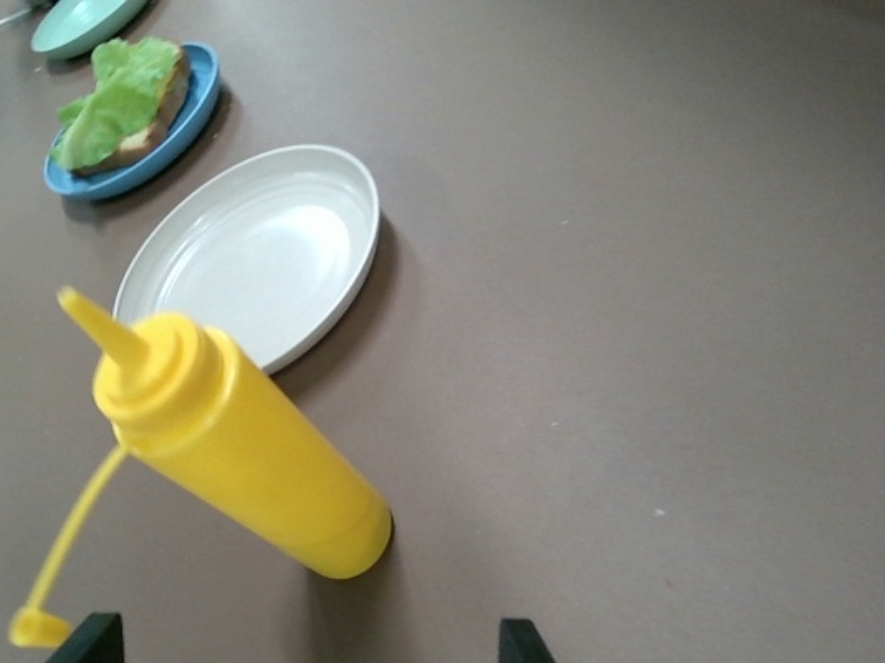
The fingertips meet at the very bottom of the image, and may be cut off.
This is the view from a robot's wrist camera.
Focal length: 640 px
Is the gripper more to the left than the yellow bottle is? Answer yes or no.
No.
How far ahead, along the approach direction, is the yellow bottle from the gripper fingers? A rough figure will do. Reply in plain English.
Around 27 mm forward.
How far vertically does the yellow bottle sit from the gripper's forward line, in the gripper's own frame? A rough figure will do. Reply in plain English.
Jog 54 mm up.
